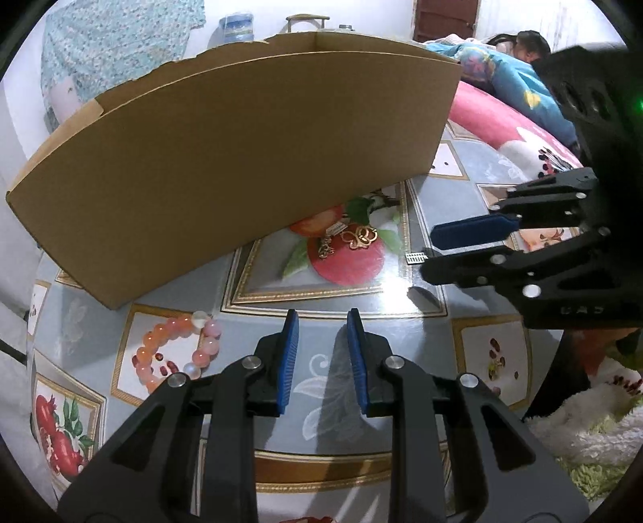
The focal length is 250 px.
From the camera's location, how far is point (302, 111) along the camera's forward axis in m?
0.105

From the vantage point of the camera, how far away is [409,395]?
0.061 metres

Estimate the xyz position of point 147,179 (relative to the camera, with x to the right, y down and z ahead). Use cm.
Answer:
(-7.9, -3.5, 8.6)

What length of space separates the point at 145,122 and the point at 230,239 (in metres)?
0.091

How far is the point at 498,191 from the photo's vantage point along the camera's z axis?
0.658 feet

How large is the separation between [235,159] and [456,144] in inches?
10.13

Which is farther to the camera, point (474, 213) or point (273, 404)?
point (474, 213)

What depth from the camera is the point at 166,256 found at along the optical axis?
125 millimetres

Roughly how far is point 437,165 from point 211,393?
261 mm

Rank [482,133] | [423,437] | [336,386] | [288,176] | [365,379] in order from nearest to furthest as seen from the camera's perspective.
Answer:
[423,437], [365,379], [336,386], [288,176], [482,133]

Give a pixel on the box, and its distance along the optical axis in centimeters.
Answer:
[241, 161], 11.0 centimeters

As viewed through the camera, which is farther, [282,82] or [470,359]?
[470,359]

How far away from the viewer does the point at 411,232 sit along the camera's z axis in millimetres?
171

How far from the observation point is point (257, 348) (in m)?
0.090

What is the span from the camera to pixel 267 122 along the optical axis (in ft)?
0.328

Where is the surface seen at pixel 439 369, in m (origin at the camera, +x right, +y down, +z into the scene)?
(0.063, 0.061, 0.114)

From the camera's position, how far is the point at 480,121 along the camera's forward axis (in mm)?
272

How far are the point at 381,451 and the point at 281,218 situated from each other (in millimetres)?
150
